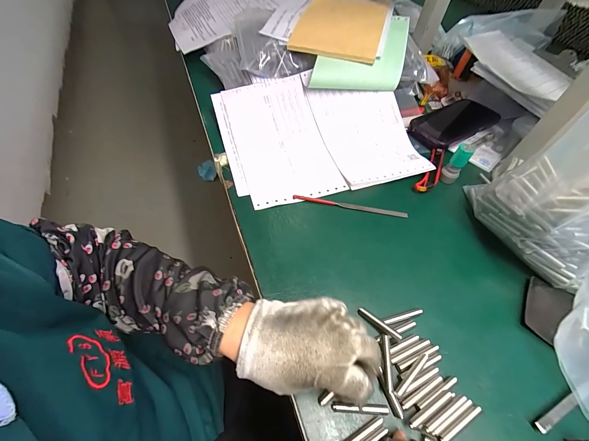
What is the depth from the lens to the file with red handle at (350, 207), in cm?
38.5
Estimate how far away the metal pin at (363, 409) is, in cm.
24.7
